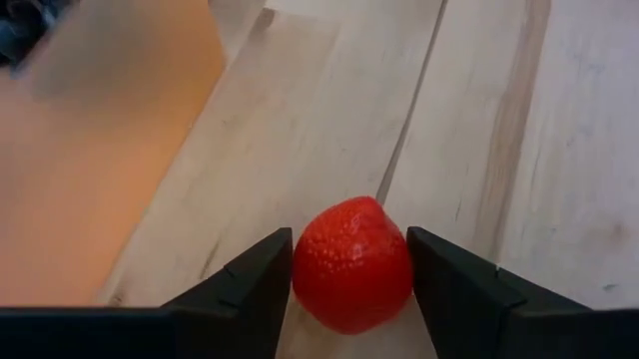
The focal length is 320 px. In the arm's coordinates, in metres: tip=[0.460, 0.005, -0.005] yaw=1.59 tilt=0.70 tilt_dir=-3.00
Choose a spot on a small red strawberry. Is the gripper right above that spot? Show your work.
Small red strawberry: at (351, 257)
Going straight down, the gripper lands at: (352, 238)
Offset right in the image ≈ 0.001 m
Offset up in the image ≈ -0.008 m
Image right, in the arm's axes = (cos(yaw), sin(yaw)) = (cos(1.59), sin(1.59)) = (-0.019, 1.000)
Image up, in the arm's axes = (-sin(yaw), cos(yaw)) = (-1.000, -0.019)
Move = offset right · image right + offset up · image up = 0.001 · (-0.019, 1.000) + (-0.008) · (-1.000, -0.019) = (0.008, 0.001) m
New position = tip + move = (0.460, 0.005) + (0.008, 0.001) = (0.468, 0.006) m
Length of the move = √(0.008² + 0.001²) = 0.008 m
Lined up (within 0.02 m)? 0.008 < 0.02, so yes
